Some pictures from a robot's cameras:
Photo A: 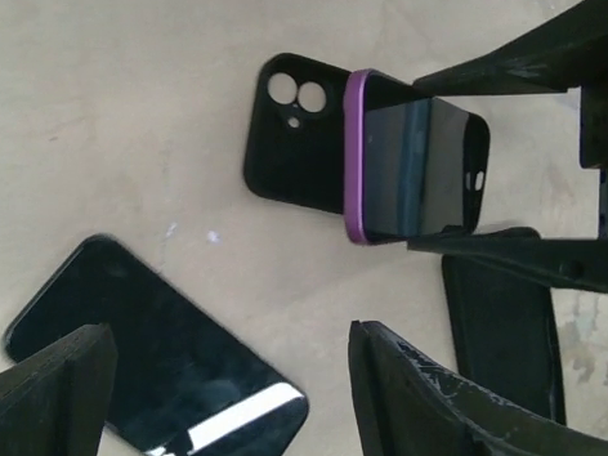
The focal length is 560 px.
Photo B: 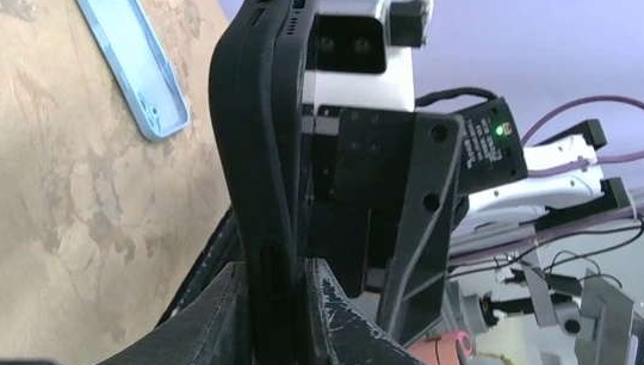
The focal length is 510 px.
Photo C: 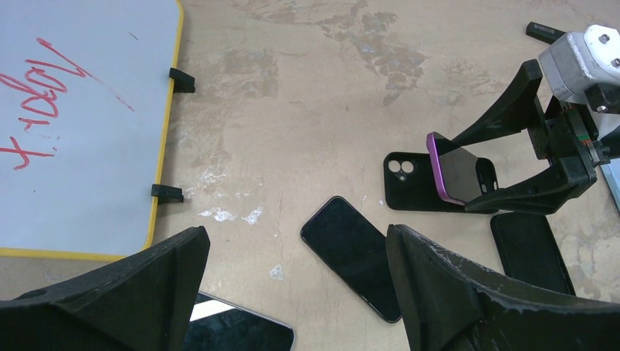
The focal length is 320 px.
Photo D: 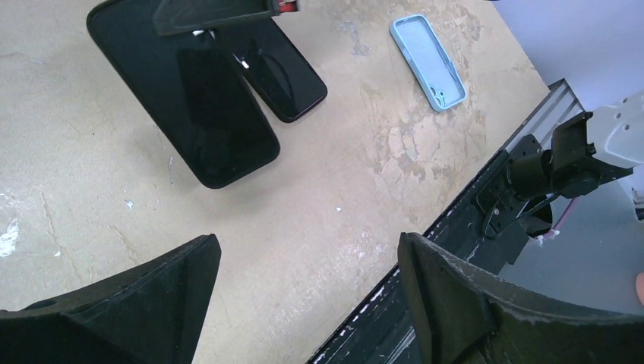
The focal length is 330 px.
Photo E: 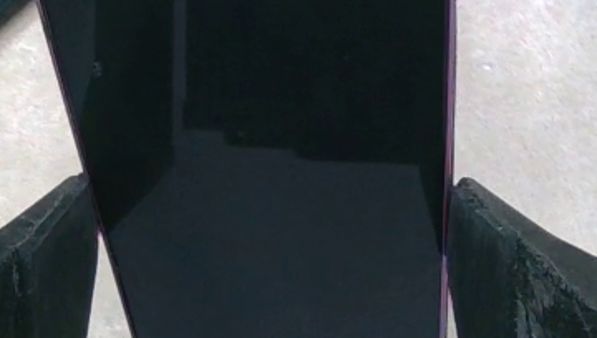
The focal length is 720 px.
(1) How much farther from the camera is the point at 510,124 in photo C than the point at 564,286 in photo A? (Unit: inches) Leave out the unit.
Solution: 3.4
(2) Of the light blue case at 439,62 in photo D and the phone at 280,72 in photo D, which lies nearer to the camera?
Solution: phone
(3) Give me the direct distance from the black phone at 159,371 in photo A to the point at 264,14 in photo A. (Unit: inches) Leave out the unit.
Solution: 7.4
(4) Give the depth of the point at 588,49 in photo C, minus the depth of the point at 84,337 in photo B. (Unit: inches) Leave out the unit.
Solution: -5.0
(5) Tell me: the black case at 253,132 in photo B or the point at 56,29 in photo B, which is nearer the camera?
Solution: black case at 253,132 in photo B
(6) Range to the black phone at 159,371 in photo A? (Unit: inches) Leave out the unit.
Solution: 10.2
